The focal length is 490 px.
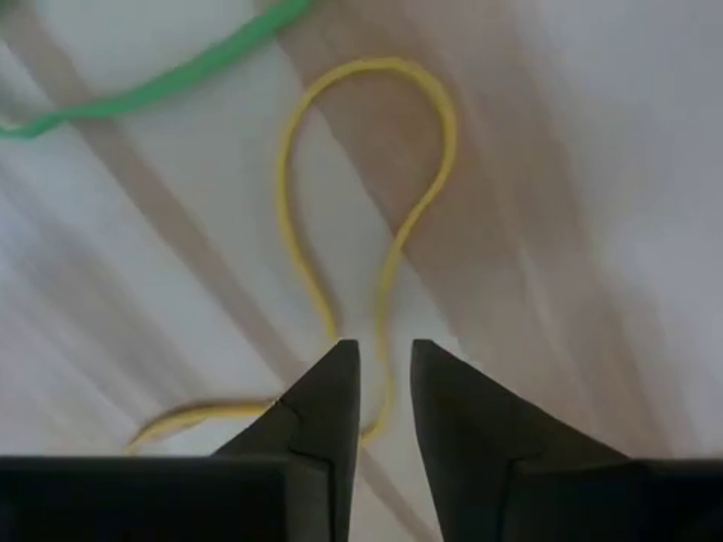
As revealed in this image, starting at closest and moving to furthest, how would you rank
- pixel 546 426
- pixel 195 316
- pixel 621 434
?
pixel 546 426
pixel 195 316
pixel 621 434

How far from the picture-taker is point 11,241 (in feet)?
0.35

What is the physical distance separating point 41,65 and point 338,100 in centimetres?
5.7

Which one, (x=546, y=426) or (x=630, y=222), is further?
(x=630, y=222)

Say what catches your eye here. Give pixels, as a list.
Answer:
- green band [115,107]
- yellow band [368,181]

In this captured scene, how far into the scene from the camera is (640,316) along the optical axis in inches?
4.72

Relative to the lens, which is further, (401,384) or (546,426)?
(401,384)

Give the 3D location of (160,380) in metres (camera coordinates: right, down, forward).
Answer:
(-0.053, 0.029, 0.126)

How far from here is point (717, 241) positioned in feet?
0.36

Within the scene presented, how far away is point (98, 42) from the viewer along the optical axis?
0.293 ft

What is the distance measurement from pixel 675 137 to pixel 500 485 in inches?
3.14

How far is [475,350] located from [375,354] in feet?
0.08

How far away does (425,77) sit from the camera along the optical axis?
0.09m

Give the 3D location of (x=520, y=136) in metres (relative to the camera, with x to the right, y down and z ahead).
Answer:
(0.032, -0.027, 0.099)

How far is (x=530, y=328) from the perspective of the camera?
4.75 inches

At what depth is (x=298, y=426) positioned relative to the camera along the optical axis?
0.07 meters

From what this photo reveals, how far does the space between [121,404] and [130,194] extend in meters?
0.06

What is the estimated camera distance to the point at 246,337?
120mm
